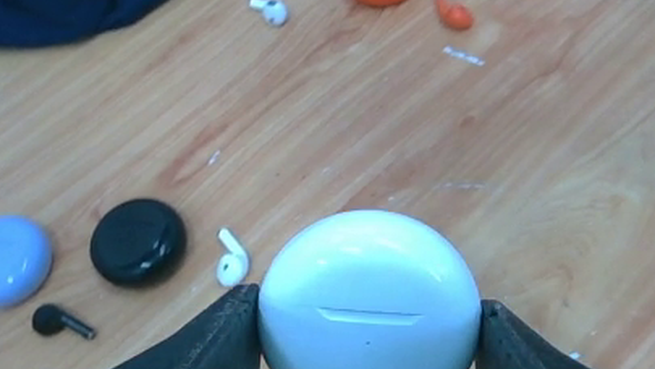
Compared to 9 cm, is the lid at column 138, row 245 wider?
a: Yes
b: No
b

The white earbud at column 235, row 264 is how far from the camera?
a: 21 cm
b: 32 cm
b

When you look at this photo, can you tell me which of the two, the white charging case at column 371, row 298 or the lid at column 138, row 245, is positioned farther away from the camera that took it?
a: the white charging case
b: the lid
b

